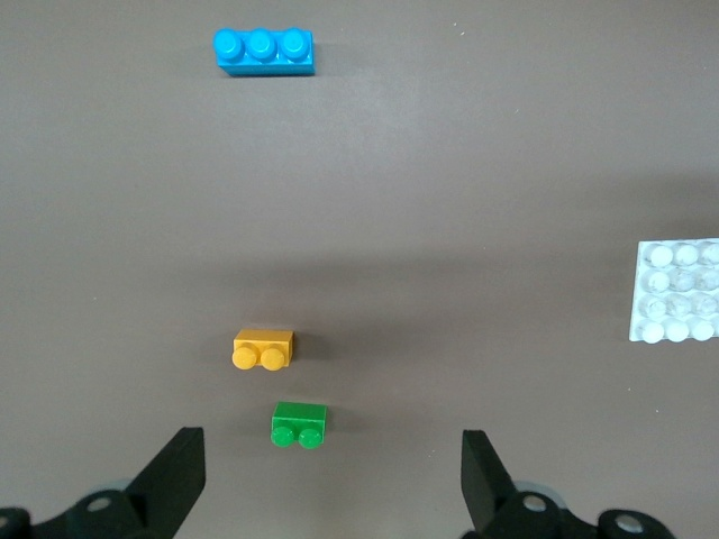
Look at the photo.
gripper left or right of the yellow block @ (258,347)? Right
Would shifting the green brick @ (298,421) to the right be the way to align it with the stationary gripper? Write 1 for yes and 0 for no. 1
